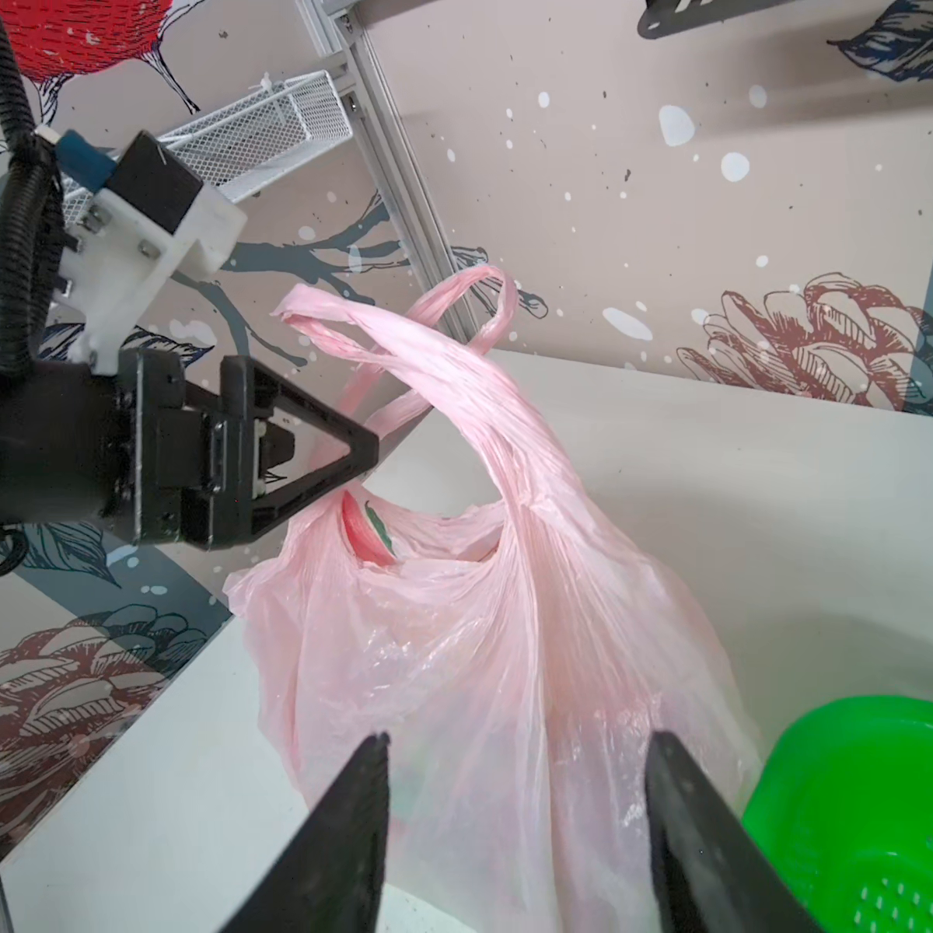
The alignment correction needed for the green tray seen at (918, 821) in the gripper's frame is 7.8 inches right and 7.0 inches down.
The along-axis distance from the fingertips to the green tray works out to 3.8 inches.
Measured sideways from the fingers, the position of the crinkly pale-pink plastic bag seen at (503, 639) is 0.3 inches left.
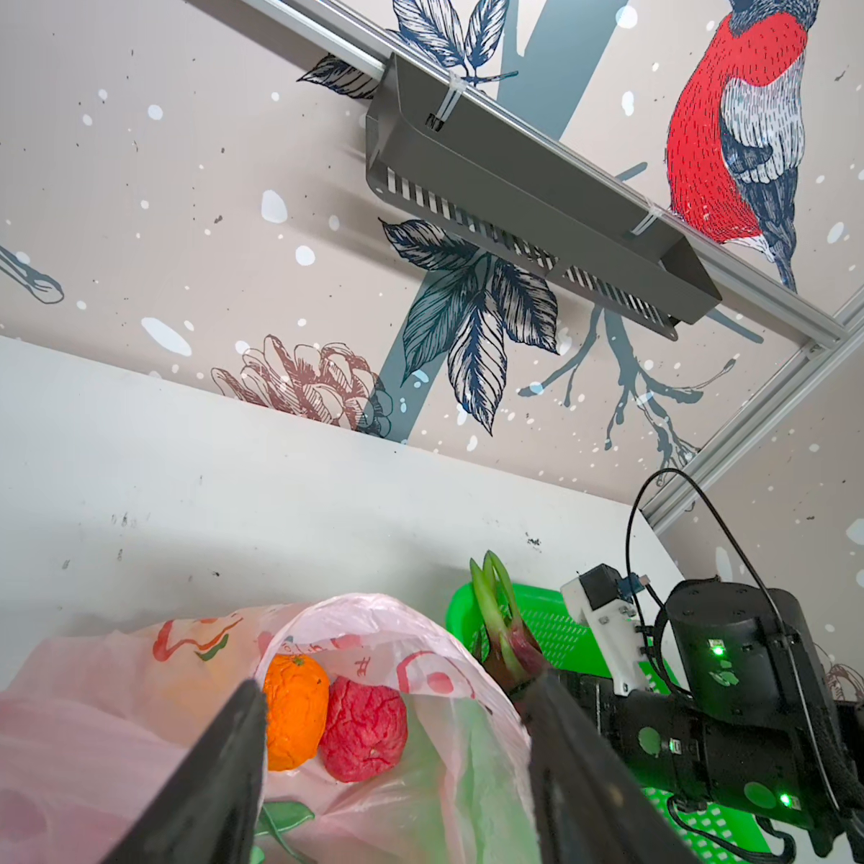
The alignment correction needed for the bumpy red fruit in the gripper's frame is 0.8 inches left and 10.3 inches down.
The along-axis distance from the fingertips to the bumpy red fruit works out to 6.7 inches.
